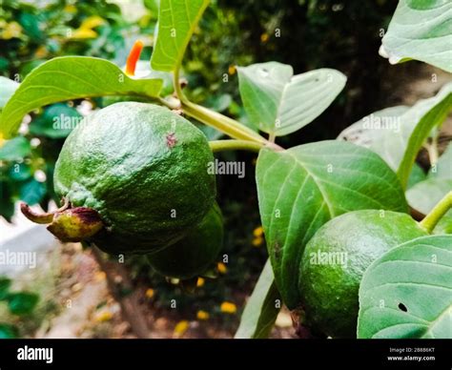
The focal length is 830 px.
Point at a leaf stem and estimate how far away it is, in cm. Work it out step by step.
Position in the image: (216, 117)
Edge pixels: (174, 91), (279, 149)
Size in pixels = sqrt((279 - 174)**2 + (149 - 91)**2) = 120 px
True size ~ 5.0 cm
Distance = focal length * true size / size in pixels = 830 * 5.0 / 120 = 34.6 cm
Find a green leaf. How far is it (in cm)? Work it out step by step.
Position in the image: (316, 197)
Edge pixels: (266, 239), (371, 152)
Size in pixels = sqrt((371 - 266)**2 + (239 - 152)**2) = 136 px
True size ~ 5.4 cm
Distance = focal length * true size / size in pixels = 830 * 5.4 / 136 = 33.0 cm
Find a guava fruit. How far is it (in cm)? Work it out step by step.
Position in the image: (133, 178)
Edge pixels: (47, 220), (211, 152)
Size in pixels = sqrt((211 - 47)**2 + (220 - 152)**2) = 178 px
True size ~ 6.0 cm
Distance = focal length * true size / size in pixels = 830 * 6.0 / 178 = 28.0 cm
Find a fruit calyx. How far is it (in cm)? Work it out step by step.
Position in the image: (68, 221)
Edge pixels: (22, 212), (102, 227)
Size in pixels = sqrt((102 - 22)**2 + (227 - 212)**2) = 81 px
True size ~ 2.7 cm
Distance = focal length * true size / size in pixels = 830 * 2.7 / 81 = 27.7 cm
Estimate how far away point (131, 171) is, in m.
0.279
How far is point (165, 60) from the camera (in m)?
0.336
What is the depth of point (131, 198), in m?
0.280
